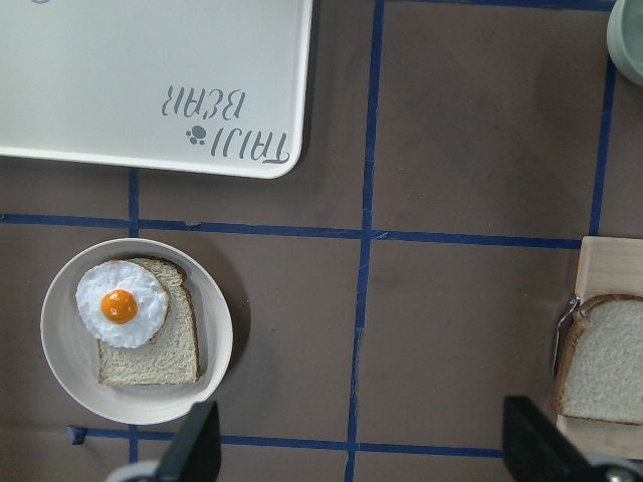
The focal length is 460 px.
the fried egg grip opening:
0.093 meters
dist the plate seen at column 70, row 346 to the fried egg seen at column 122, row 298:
0.092 meters
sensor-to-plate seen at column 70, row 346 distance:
0.495 meters
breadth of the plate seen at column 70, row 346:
0.196 meters
